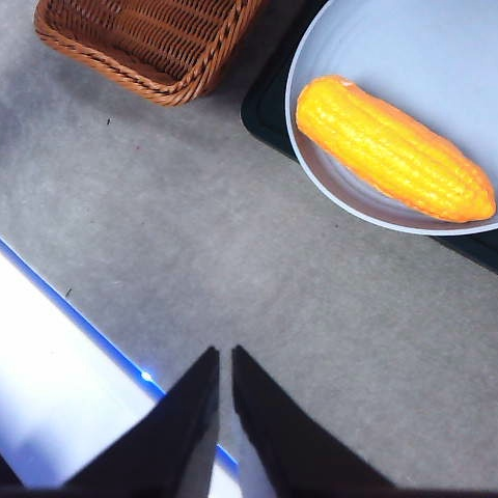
**Question:** Next: overall length of the corn located at <416, 166>.
**Answer:** 5.3 inches.

**Question:** What's the depth of the corn located at <416, 166> in this frame?
**Answer:** 10.6 inches.

